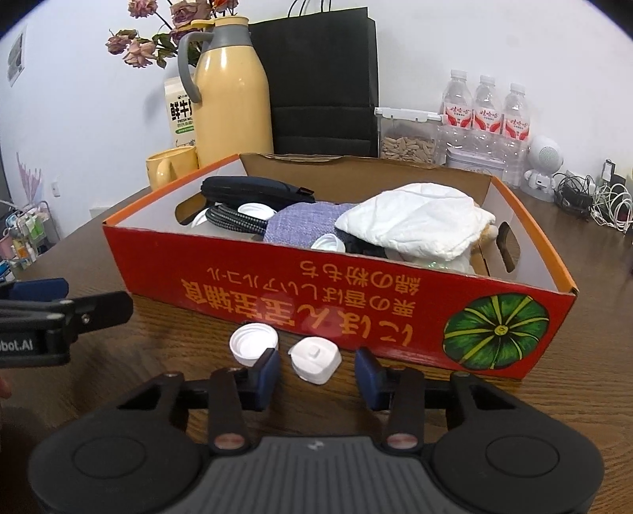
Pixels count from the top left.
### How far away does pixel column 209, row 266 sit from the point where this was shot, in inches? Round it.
Somewhere near 7 inches.

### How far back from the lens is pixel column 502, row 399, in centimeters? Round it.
Its depth is about 7 centimeters.

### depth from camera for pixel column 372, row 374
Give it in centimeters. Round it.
10 centimeters or so.

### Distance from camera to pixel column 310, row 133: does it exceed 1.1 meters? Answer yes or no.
No.

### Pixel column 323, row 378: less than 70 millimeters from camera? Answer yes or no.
No.

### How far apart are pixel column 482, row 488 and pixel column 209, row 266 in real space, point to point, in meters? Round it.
Close to 0.17 meters.

